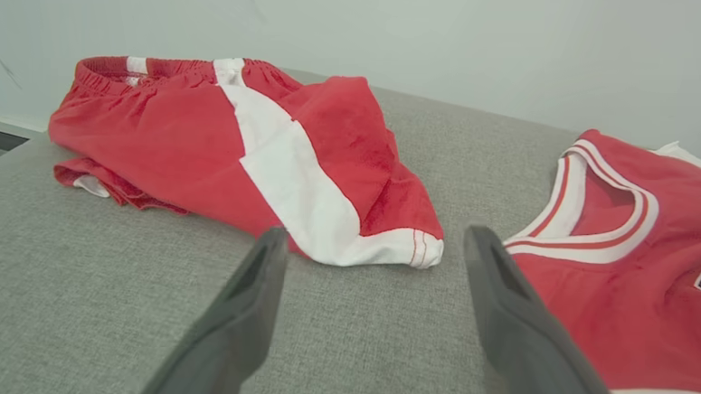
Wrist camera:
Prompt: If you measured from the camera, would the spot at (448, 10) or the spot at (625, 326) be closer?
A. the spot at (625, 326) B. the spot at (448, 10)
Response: A. the spot at (625, 326)

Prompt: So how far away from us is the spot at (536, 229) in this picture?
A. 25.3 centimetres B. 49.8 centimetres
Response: A. 25.3 centimetres

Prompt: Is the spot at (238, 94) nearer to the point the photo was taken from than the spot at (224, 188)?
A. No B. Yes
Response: A. No

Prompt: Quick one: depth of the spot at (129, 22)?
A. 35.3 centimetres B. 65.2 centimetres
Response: B. 65.2 centimetres

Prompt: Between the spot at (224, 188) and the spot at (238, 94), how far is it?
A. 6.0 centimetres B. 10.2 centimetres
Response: B. 10.2 centimetres

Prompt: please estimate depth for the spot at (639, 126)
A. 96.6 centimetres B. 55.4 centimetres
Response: B. 55.4 centimetres

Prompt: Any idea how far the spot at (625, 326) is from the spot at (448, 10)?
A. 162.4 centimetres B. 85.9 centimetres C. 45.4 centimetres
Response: C. 45.4 centimetres

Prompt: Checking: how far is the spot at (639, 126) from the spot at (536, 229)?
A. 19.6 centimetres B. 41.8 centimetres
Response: B. 41.8 centimetres

